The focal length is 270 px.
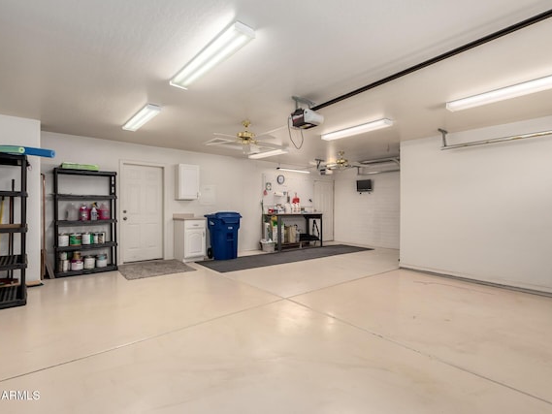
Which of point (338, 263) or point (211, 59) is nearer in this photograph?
point (211, 59)

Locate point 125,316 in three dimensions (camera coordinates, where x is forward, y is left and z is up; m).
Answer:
(3.01, 1.63, -1.19)

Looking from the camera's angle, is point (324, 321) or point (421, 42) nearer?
point (421, 42)

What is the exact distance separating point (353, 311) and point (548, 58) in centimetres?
303

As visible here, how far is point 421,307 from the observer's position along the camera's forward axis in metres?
3.30

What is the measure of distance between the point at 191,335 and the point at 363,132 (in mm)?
3764

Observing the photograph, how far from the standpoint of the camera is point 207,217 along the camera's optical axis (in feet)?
21.4

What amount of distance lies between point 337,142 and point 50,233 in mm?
5557

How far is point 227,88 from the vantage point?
304cm

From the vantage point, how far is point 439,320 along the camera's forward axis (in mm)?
2931

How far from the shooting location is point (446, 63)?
2473mm

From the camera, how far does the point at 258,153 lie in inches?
244

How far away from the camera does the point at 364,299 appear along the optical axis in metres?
3.59

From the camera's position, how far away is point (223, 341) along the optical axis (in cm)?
245

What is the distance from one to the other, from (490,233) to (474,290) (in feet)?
3.29

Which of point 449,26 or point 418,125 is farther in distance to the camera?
point 418,125

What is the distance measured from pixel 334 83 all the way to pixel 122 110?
2.87 m

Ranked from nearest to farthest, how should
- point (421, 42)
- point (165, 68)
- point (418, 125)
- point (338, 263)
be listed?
point (421, 42) → point (165, 68) → point (418, 125) → point (338, 263)

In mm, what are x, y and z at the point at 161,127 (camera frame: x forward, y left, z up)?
(4618, 1902, 1324)

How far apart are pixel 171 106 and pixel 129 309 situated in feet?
8.43

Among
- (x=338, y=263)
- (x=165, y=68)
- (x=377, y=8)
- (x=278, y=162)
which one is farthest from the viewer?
(x=278, y=162)

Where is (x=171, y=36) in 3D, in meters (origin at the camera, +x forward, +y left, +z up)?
(2.12, 0.80, 1.31)

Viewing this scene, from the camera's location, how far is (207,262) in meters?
6.03
